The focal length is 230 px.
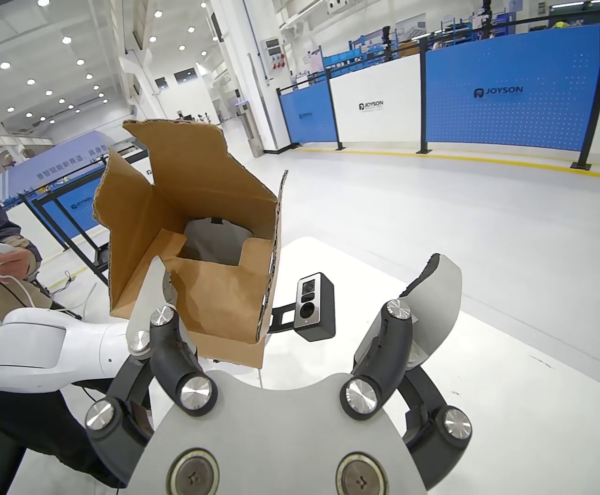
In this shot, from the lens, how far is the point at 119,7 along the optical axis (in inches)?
142.65

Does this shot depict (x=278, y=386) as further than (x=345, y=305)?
No

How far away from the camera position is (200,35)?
4.820 meters

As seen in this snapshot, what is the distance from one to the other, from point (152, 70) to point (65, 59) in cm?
166.1

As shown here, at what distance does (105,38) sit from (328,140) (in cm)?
525.6

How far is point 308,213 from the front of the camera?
2353mm

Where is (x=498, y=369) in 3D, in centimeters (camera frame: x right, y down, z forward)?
(34.0, 19.4, 33.2)

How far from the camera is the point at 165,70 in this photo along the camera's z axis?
4.860 metres

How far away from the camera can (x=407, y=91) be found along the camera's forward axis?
2505 millimetres

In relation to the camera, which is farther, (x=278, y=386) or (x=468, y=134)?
(x=468, y=134)

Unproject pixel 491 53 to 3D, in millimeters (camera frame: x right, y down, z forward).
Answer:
(1856, -1734, 1759)

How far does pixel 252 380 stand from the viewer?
17.74 inches

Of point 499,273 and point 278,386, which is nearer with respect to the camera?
point 278,386

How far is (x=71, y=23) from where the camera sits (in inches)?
141.32

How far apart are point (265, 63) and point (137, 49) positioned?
125.28 inches

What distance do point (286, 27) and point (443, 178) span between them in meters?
5.162

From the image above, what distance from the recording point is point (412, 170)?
2.415 meters

